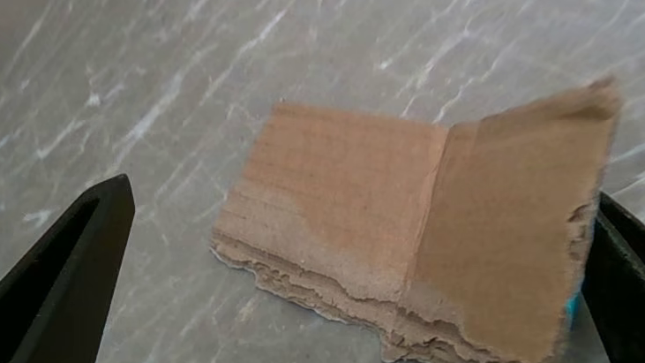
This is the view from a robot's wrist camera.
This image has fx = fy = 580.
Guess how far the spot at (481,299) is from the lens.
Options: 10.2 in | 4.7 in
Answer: 4.7 in
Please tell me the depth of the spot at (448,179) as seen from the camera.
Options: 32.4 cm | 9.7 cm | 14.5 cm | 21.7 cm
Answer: 14.5 cm
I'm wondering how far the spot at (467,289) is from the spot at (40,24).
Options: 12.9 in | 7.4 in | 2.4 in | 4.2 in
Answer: 12.9 in
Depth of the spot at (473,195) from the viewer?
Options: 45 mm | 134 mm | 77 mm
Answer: 134 mm
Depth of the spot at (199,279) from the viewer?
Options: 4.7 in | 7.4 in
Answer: 7.4 in
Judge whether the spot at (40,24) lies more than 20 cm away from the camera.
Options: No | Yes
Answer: Yes
